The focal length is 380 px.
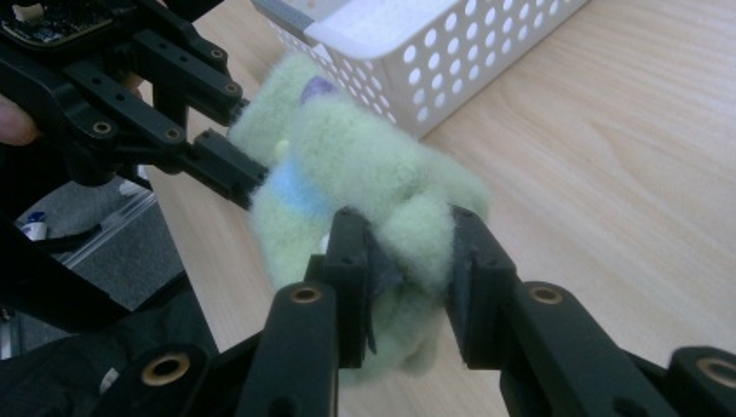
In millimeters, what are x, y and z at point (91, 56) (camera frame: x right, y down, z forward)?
(-111, -61, 150)

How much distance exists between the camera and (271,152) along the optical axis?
16.2 cm

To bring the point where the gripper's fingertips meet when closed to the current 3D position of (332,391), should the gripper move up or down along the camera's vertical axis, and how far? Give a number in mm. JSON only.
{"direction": "down", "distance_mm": 17}

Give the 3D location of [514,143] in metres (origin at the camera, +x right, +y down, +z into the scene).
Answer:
(0.093, -0.041, 0.237)

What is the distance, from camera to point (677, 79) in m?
0.224

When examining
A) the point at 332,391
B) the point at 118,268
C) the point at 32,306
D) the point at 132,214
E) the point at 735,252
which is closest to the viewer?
the point at 332,391

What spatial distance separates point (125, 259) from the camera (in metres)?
1.211

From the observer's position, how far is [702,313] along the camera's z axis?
16.5 centimetres

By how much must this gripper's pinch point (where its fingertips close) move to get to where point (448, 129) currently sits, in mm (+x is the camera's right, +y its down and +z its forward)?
(47, -60, 145)

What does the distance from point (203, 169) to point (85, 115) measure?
1.69 inches

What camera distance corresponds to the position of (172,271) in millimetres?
1121

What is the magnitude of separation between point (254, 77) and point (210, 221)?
0.513 feet

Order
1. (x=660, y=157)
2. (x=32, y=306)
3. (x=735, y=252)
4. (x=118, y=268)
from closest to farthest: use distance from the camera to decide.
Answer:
(x=735, y=252) → (x=660, y=157) → (x=32, y=306) → (x=118, y=268)

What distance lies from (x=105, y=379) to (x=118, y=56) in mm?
324

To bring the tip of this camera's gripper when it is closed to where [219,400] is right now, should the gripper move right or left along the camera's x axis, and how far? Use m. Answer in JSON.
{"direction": "left", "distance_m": 0.032}

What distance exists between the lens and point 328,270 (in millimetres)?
72

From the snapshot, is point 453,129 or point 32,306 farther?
point 32,306

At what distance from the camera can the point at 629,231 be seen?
0.190 m

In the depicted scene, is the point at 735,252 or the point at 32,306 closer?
the point at 735,252

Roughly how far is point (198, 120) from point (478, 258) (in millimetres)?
345

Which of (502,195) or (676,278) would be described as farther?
(502,195)

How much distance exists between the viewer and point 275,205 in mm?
108

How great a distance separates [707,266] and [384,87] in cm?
18.1

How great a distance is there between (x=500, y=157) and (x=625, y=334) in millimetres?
115

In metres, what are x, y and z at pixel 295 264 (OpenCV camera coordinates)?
(-0.019, 0.015, 0.103)

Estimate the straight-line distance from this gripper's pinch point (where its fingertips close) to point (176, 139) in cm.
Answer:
9.3

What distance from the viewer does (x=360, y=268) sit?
0.071 m
